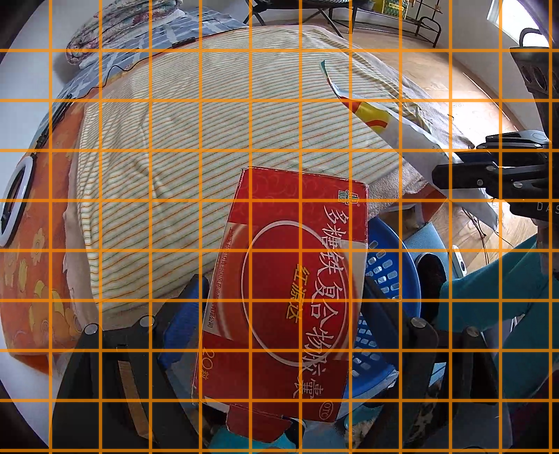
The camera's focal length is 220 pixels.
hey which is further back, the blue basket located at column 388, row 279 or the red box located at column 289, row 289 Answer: the blue basket
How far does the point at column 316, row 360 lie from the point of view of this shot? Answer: 8.2 centimetres
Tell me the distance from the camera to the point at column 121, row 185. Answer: 20.1 centimetres
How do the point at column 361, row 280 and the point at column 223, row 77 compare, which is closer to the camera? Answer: the point at column 361, row 280
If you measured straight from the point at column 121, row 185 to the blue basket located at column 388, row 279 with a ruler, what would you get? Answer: 37.6 centimetres
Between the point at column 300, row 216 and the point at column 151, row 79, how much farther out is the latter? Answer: 17.5 centimetres
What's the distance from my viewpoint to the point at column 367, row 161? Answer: 22.1 centimetres
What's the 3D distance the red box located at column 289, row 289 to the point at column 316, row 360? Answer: 3.7 centimetres
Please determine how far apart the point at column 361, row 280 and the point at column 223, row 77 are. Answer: 34.0 centimetres
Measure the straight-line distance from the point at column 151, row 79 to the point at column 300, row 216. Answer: 40.8 centimetres
